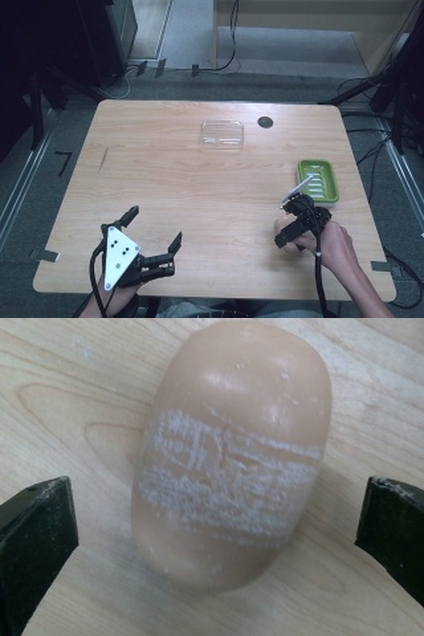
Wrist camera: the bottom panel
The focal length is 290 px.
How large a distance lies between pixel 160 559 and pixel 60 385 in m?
0.08

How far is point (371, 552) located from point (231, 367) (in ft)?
0.22

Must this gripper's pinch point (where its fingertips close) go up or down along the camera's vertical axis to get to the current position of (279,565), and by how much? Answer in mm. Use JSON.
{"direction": "down", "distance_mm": 30}

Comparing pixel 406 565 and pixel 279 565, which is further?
pixel 279 565

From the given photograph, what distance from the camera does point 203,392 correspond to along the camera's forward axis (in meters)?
0.07

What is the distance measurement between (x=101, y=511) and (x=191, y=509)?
0.189 ft

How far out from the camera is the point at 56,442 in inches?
4.48

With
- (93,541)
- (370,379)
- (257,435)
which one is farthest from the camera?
(93,541)

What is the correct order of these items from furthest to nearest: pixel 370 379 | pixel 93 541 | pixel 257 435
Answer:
pixel 93 541 → pixel 370 379 → pixel 257 435

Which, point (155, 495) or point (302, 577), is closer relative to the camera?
point (155, 495)

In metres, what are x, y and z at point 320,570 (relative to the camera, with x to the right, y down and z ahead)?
(0.045, 0.039, 0.121)

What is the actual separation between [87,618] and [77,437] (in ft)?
0.28

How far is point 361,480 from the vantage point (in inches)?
4.36

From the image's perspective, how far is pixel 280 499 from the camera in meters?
0.08

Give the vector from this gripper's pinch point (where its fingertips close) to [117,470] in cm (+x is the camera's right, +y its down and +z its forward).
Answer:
(-4.3, -0.9, 0.3)

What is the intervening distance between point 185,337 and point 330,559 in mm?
103

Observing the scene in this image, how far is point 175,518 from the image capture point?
0.269 feet

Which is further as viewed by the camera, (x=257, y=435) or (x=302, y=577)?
(x=302, y=577)

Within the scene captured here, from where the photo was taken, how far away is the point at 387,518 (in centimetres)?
7.9

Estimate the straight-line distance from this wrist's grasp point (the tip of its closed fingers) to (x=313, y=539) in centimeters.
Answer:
4.1

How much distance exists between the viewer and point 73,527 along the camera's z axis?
82 mm

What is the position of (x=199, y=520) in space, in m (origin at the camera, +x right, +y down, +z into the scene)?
(-0.004, 0.012, 0.081)

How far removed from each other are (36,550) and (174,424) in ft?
0.15

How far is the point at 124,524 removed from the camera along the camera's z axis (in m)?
0.12

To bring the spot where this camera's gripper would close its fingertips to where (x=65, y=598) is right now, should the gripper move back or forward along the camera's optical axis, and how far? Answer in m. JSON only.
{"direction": "forward", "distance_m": 0.019}

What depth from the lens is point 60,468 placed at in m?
0.12

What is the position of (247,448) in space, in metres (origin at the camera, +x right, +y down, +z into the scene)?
(0.009, -0.007, 0.073)
